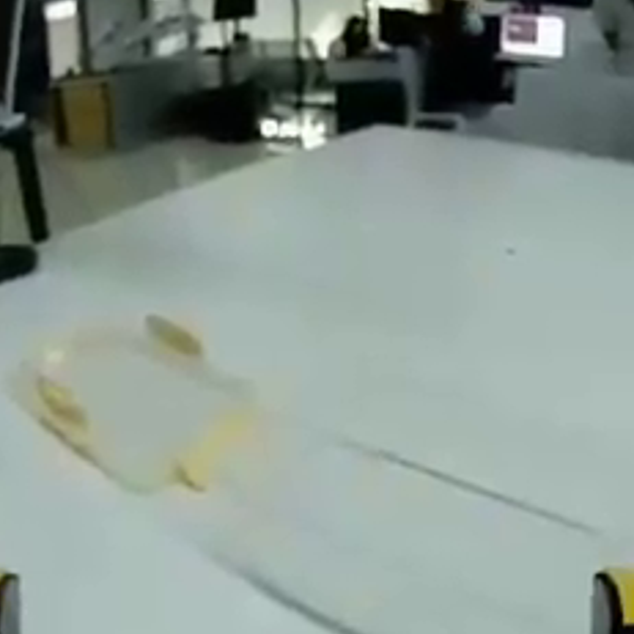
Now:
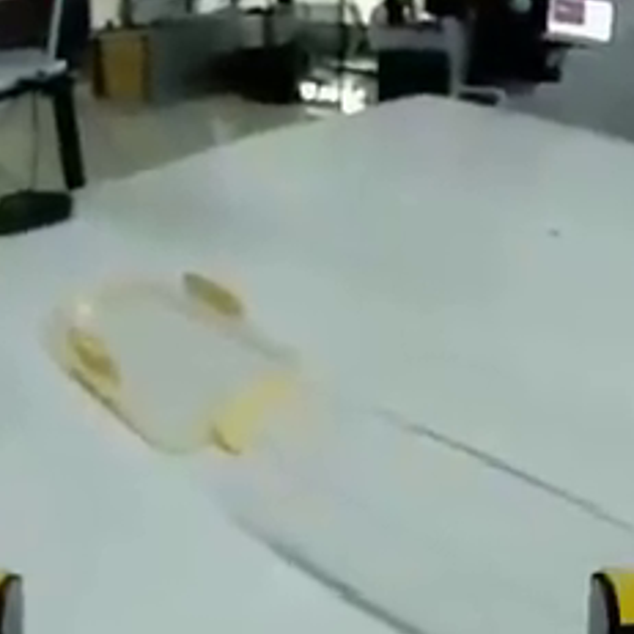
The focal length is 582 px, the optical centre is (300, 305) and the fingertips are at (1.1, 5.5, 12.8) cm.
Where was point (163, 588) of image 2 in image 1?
[139, 622]
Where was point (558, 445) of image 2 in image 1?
[521, 460]
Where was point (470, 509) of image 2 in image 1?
[436, 528]
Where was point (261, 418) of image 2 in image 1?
[224, 454]
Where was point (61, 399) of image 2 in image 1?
[33, 448]
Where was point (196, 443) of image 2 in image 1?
[162, 482]
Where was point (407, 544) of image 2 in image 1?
[375, 567]
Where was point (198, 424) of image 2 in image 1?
[164, 463]
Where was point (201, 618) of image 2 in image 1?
out of view
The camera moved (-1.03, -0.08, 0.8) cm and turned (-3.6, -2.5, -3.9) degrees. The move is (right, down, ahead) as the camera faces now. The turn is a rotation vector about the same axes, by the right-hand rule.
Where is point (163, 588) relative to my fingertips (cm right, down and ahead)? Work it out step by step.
Same point in image 1: (139, 622)
Lens distortion: too large to triangulate
Depth ≈ 22.6 cm
Right of the camera ≈ -5.9 cm
Down from the camera ≈ 12.3 cm
Offset = (right, down, depth) - fingertips = (-5.9, 12.3, 22.6) - (1.1, 5.5, 12.8) = (-7.0, 6.8, 9.8) cm
Between the fingers? no
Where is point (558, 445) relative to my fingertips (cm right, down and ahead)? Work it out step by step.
Same point in image 1: (521, 460)
Lens distortion: too large to triangulate
Depth ≈ 29.7 cm
Right of the camera ≈ 14.5 cm
Down from the camera ≈ 7.9 cm
Offset = (right, down, depth) - fingertips = (14.5, 7.9, 29.7) - (1.1, 5.5, 12.8) = (13.4, 2.4, 16.9) cm
Between the fingers? no
